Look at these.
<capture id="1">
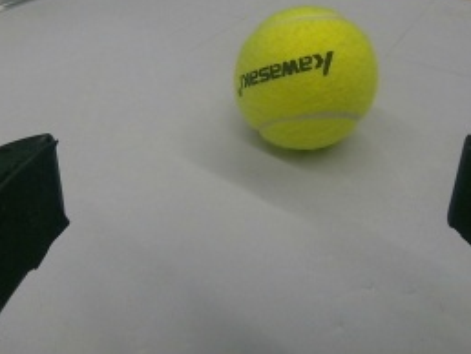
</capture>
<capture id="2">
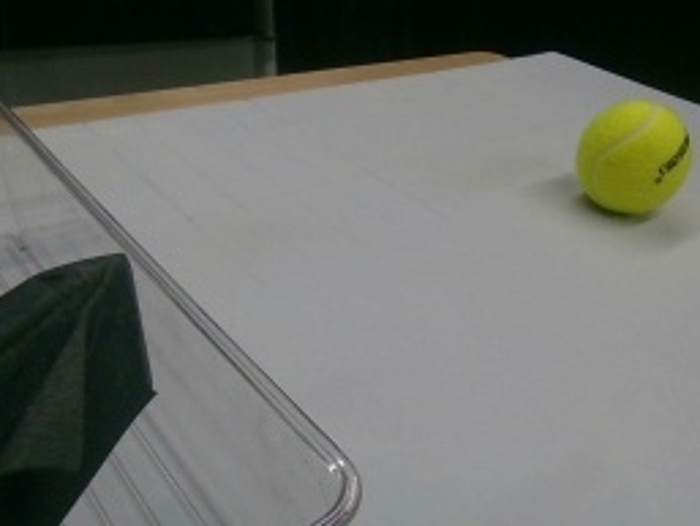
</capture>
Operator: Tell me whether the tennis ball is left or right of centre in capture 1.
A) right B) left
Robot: A)
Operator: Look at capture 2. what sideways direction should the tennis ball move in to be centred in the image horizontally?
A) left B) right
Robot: A)
